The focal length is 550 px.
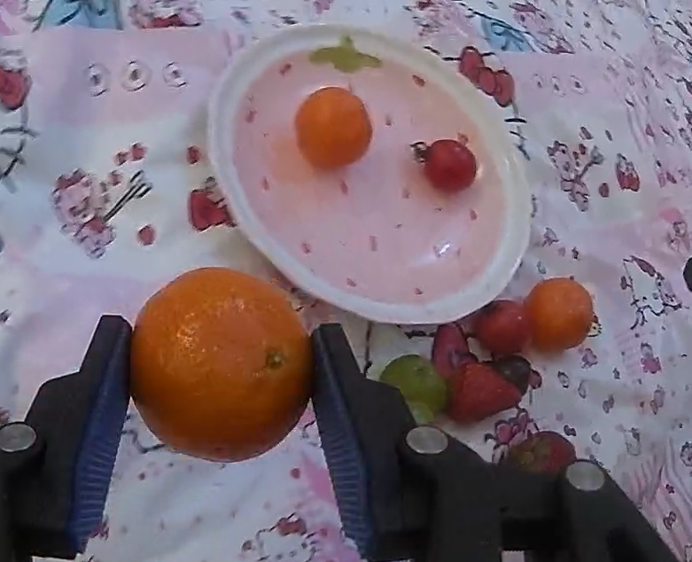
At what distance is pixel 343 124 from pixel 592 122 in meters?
0.232

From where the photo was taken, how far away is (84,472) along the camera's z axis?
7.3 cm

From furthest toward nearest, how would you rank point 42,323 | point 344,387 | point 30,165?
point 30,165 → point 42,323 → point 344,387

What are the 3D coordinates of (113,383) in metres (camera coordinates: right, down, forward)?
(-0.042, 0.020, 0.093)

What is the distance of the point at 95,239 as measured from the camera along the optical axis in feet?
0.791

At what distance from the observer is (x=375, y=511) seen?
0.075m

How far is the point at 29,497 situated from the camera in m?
0.065

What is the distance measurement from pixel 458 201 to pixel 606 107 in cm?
18.7

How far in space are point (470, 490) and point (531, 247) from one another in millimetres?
280

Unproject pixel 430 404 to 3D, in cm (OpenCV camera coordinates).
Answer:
(4.1, 5.9, 25.4)

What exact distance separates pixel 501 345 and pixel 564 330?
1.59 inches

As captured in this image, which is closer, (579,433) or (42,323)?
(42,323)

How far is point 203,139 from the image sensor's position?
275mm

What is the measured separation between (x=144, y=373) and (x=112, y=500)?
0.125m

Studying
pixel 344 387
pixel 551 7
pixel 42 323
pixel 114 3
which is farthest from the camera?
pixel 551 7

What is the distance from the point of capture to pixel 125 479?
197 mm

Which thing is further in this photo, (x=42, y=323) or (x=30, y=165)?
(x=30, y=165)

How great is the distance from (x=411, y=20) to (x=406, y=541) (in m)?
0.371

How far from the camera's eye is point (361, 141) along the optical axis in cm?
29.1

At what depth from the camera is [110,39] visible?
0.265 m

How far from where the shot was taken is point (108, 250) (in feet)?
0.791

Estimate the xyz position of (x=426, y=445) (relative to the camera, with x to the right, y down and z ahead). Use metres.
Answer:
(0.014, 0.026, 0.084)

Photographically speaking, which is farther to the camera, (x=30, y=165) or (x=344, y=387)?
(x=30, y=165)
